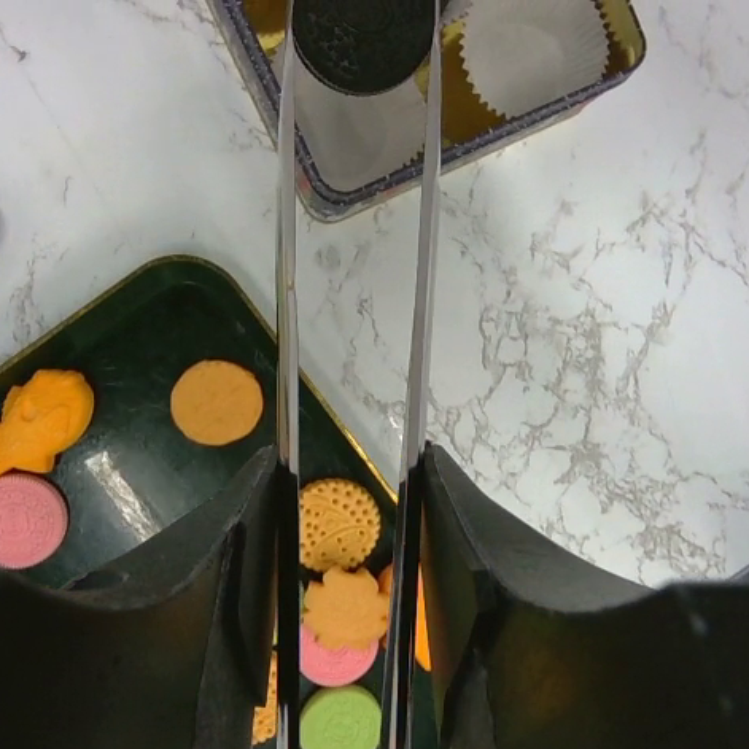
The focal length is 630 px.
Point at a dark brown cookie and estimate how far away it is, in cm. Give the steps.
Location: (363, 38)
Endpoints: (298, 48), (430, 48)
Size in the image = 430 - 298 = 132 px
Actual size ≈ 4.0 cm
Distance from the camera = focal length × actual size / size in the image = 630 × 4.0 / 132 = 19.1 cm
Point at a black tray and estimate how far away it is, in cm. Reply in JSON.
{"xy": [143, 461], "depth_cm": 30.3}
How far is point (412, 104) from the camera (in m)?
0.29
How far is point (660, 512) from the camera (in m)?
0.36
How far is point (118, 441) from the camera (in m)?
0.30
